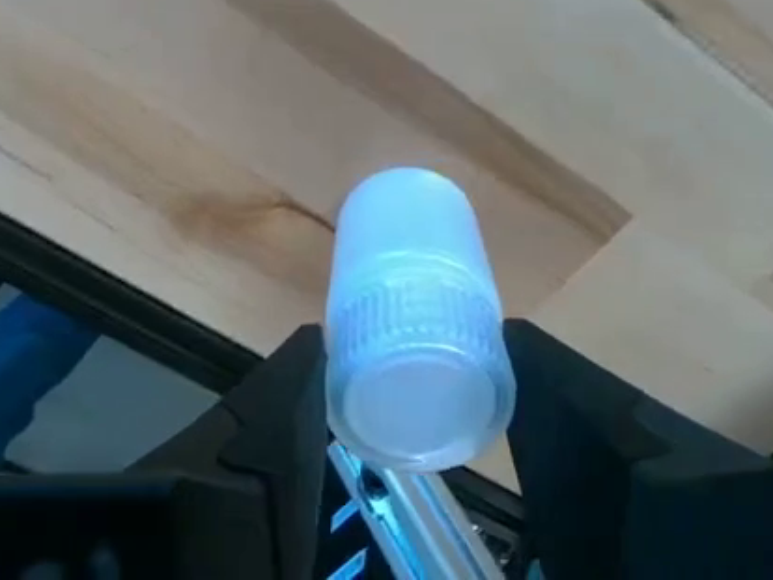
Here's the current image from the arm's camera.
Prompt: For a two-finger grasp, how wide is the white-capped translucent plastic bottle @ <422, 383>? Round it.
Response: Around 3 cm across.

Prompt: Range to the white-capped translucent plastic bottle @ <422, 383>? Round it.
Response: Close to 9 cm.

